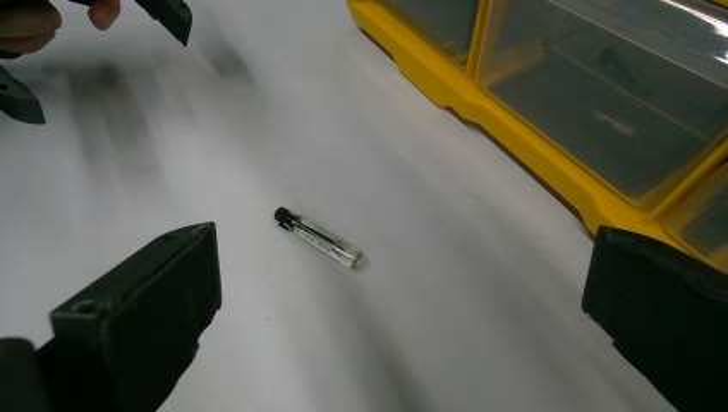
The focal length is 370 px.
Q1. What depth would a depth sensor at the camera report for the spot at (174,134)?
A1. 0.251 m

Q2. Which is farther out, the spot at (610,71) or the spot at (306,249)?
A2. the spot at (306,249)

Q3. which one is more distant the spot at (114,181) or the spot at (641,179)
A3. the spot at (114,181)

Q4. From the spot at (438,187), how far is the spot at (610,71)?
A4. 0.096 m

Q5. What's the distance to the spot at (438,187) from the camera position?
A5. 0.213 m

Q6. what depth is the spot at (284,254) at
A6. 0.194 m

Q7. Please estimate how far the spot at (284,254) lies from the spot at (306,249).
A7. 0.012 m

